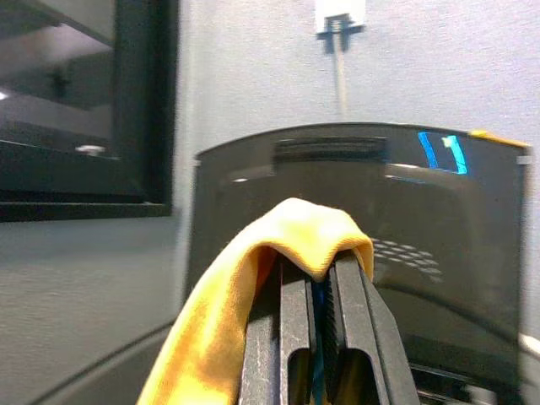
In this image, the depth of the surface at column 263, row 256 is roughly eight centimetres.
Relative to the camera, the surface at column 146, row 307 sits at a depth of sixty-four centimetres.
The distance from the camera to the surface at column 195, row 344 comes out to seven centimetres.
The difference in camera distance, the surface at column 223, row 207 minus the surface at column 376, row 344, is forty-four centimetres.
The surface at column 376, row 344 lies at a distance from the surface at column 263, row 256 of about three centimetres.
As the crow flies, the surface at column 223, row 207 to the surface at column 395, row 91 is thirty-seven centimetres.
